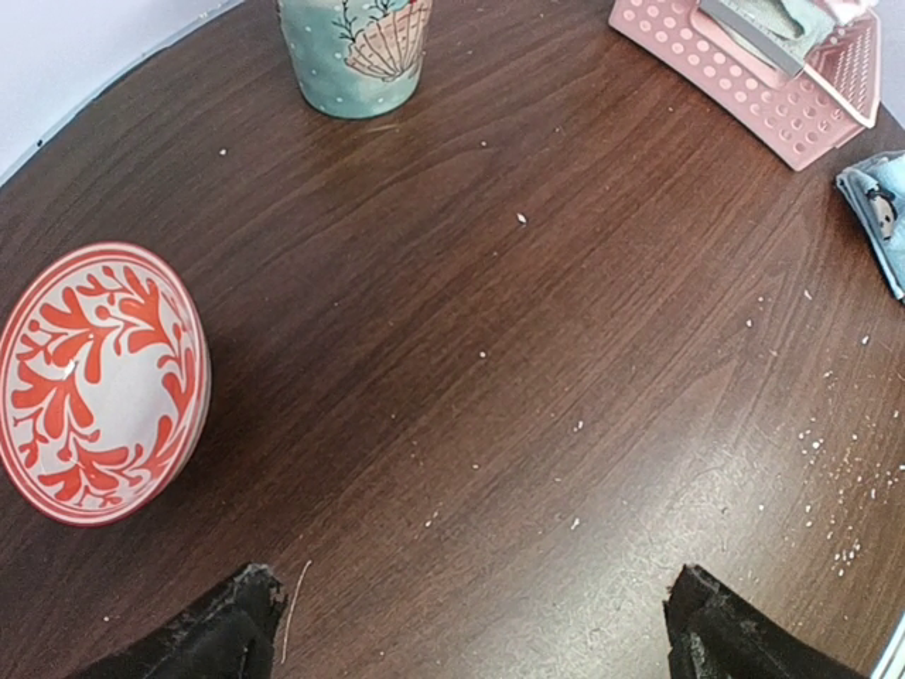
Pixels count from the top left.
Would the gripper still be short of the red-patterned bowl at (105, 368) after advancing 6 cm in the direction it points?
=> yes
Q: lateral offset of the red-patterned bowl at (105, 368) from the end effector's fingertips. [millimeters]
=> About 176 mm to the left.
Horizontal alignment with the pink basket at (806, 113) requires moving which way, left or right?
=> I'm going with right.
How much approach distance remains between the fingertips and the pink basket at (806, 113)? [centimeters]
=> The pink basket at (806, 113) is 25.1 cm ahead.
